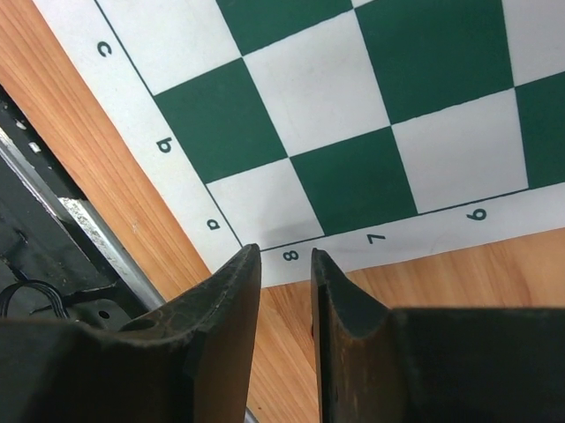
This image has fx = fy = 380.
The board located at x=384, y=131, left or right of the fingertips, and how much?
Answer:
34 mm to the right
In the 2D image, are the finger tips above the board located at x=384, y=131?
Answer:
no
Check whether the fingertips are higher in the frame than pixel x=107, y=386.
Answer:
yes
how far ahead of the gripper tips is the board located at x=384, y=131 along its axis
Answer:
18 mm
